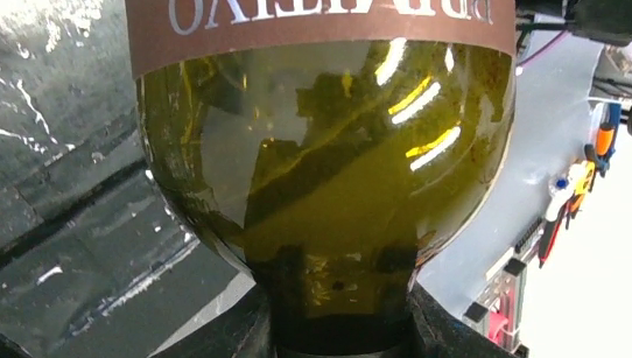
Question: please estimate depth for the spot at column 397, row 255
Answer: About 8 centimeters.

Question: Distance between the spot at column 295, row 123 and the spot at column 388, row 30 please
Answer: Around 2 centimeters, point to point.

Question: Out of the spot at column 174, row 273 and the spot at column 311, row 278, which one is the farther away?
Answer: The spot at column 174, row 273, it's more distant.

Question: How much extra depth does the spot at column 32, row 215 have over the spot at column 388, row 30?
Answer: The spot at column 32, row 215 is farther by 20 centimeters.

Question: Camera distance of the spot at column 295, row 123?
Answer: Maybe 7 centimeters.

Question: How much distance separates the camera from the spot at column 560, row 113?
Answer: The camera is 70 centimeters from the spot at column 560, row 113.

